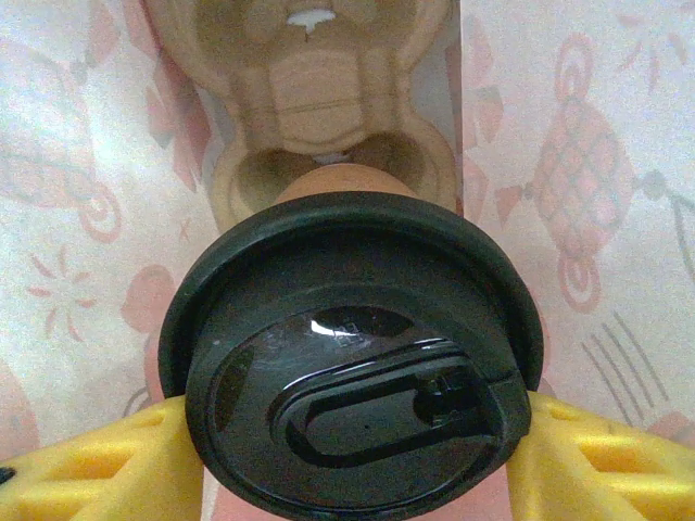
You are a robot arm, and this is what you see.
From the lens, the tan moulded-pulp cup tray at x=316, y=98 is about 7 in away.
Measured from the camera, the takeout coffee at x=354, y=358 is 3 in away.
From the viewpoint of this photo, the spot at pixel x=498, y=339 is 3 in away.
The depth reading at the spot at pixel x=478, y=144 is 6 in.
